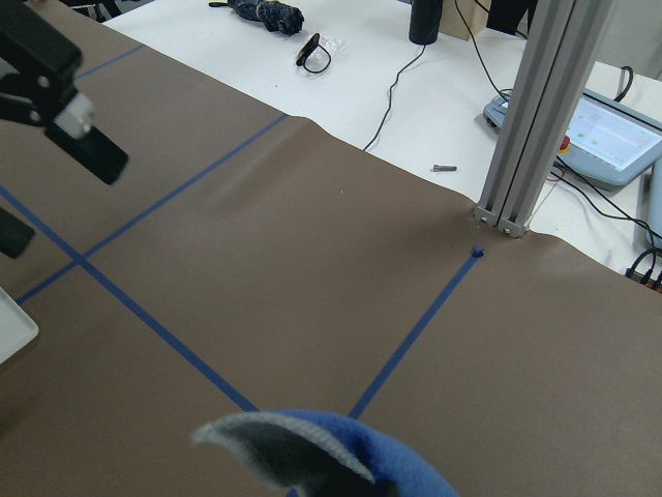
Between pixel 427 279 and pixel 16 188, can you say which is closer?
pixel 427 279

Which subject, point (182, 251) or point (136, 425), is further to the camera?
point (182, 251)

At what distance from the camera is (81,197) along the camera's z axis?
0.70 metres

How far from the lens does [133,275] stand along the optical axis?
60.1 centimetres

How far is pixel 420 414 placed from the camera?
0.48 metres

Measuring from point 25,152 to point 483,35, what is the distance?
104.3cm

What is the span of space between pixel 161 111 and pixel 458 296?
60.0cm

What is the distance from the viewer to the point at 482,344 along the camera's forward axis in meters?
0.53

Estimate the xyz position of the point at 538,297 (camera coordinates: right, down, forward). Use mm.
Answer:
(243, 60, 565)

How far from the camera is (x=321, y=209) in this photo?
66.9 cm

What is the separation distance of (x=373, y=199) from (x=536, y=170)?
222 millimetres

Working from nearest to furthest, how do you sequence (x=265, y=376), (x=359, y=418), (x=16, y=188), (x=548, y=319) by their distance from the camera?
(x=359, y=418), (x=265, y=376), (x=548, y=319), (x=16, y=188)

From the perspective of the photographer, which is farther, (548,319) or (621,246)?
(621,246)

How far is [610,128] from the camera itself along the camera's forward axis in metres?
0.88

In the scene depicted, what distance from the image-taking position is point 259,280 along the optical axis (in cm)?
59.3

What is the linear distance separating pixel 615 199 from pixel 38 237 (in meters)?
0.90

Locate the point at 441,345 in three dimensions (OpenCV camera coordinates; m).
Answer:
(0.120, 0.109, 0.528)

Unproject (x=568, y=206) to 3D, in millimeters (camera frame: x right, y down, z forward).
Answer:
(395, -68, 800)

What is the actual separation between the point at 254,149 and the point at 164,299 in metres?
0.29

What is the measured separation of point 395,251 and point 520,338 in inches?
7.13

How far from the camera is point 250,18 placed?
4.145 ft

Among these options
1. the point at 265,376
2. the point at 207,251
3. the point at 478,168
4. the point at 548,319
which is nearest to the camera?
the point at 265,376

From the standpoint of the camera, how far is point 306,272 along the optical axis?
23.55 inches
